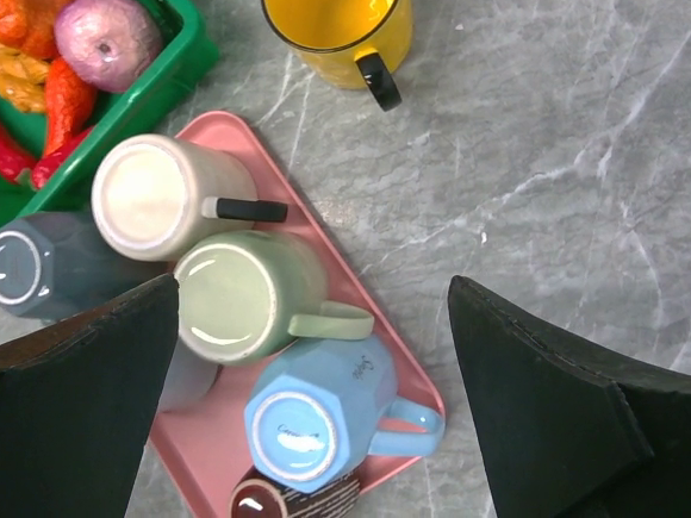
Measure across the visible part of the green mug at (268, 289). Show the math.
Physical size: about 7.4 cm
Opposite edges: (256, 231), (281, 348)
Apparent size = sqrt((281 - 256)^2 + (348 - 231)^2) = 120 px
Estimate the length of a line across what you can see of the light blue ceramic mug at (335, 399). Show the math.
Physical size: about 7.3 cm
Opposite edges: (316, 340), (357, 466)
Apparent size = sqrt((357 - 316)^2 + (466 - 340)^2) = 133 px
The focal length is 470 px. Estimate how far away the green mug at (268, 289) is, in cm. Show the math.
Distance = focal length * physical size / apparent size = 470 * 7.4 / 120 = 29.0 cm
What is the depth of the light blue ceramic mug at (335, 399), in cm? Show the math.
Distance = focal length * physical size / apparent size = 470 * 7.3 / 133 = 25.8 cm
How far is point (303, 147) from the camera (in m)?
0.367
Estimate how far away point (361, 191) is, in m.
0.354
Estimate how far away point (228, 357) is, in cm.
28.0
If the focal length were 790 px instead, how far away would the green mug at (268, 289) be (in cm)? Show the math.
Distance = focal length * physical size / apparent size = 790 * 7.4 / 120 = 48.7 cm
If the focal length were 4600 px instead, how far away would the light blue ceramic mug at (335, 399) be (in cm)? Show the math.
Distance = focal length * physical size / apparent size = 4600 * 7.3 / 133 = 252.5 cm
